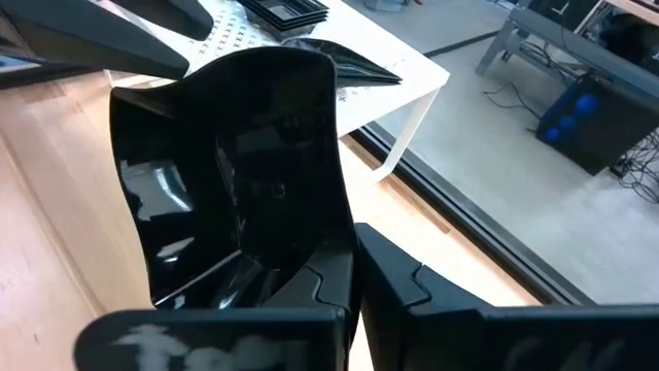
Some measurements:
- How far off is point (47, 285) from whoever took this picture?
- Its depth is about 26.6 cm.
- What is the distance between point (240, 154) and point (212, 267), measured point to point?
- Somewhere around 4.8 cm.
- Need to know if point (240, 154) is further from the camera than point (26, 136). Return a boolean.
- False
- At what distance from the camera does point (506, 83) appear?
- Approximately 278.3 cm.
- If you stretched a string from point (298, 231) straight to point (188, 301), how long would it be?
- 5.0 cm
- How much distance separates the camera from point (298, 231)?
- I'd say 11.7 cm.
